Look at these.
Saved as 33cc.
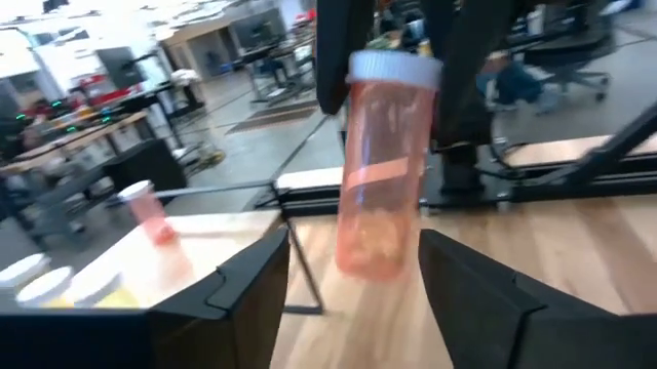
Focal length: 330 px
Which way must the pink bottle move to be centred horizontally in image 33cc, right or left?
Right
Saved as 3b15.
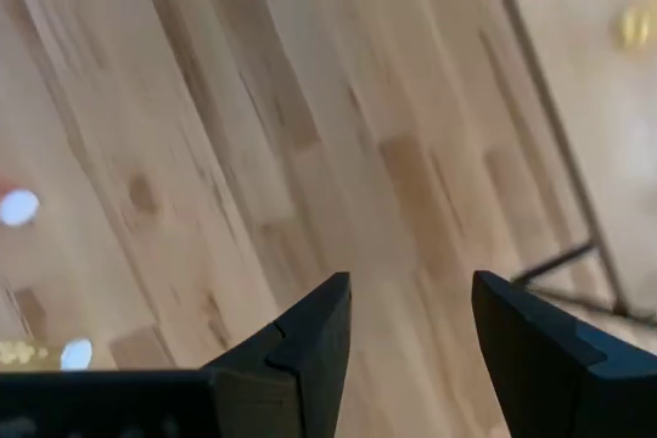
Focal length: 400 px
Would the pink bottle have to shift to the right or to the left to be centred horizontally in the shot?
Right
